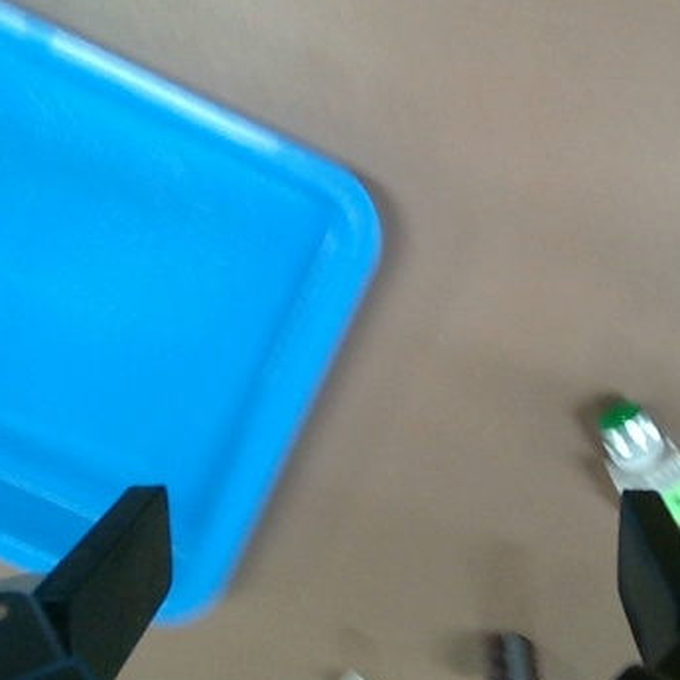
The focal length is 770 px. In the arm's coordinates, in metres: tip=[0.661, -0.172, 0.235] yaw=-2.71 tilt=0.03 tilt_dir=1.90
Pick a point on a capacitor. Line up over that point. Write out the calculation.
Capacitor: at (511, 669)
Where the gripper would land: (424, 306)
Error right in the picture ≈ 0.041 m
Error up in the picture ≈ -0.191 m
Picture right, in the arm's axes = (cos(yaw), sin(yaw)) = (cos(-2.71), sin(-2.71)) = (-0.908, -0.418)
Picture up, in the arm's axes = (-sin(yaw), cos(yaw)) = (0.418, -0.908)
Move = error right × picture right + error up × picture up = 0.041 × (-0.908, -0.418) + (-0.191) × (0.418, -0.908) = (-0.117, 0.156) m
Target = tip + move = (0.661, -0.172) + (-0.117, 0.156) = (0.544, -0.016) m
Distance to move = √((-0.117)² + 0.156²) = 0.195 m
Lined up to begin with (within 0.02 m)? 0.195 ≥ 0.02, so no
